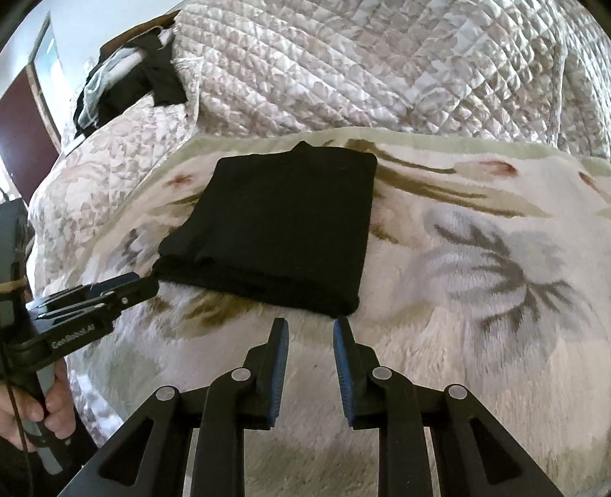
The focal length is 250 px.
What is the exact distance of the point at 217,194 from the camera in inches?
10.54

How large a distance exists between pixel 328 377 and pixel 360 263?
0.251 ft

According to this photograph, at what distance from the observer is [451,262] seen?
16.9cm

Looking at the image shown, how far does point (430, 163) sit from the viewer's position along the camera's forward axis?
28.7 cm

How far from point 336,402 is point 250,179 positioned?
0.761ft

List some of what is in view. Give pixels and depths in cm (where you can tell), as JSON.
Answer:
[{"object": "blanket", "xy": [494, 255], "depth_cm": 16.4}, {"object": "pants", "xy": [278, 226], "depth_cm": 19.3}, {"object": "dark door", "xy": [22, 124]}]

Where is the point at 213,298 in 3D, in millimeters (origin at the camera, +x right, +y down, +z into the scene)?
(-76, 40, 193)

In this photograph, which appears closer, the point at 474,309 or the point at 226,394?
the point at 226,394

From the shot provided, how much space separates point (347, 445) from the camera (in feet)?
0.329

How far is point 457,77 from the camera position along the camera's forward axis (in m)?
0.281

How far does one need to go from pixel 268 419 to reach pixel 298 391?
0.077 metres

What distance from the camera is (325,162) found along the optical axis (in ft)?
0.821

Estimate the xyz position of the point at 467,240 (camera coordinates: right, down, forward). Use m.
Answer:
(0.137, -0.008, 0.180)

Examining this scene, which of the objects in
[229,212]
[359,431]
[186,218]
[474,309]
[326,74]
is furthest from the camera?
[326,74]

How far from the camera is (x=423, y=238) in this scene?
0.637ft

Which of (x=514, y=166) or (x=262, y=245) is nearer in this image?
(x=262, y=245)

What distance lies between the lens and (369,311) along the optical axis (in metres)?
0.159

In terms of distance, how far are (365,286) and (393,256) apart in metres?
0.036
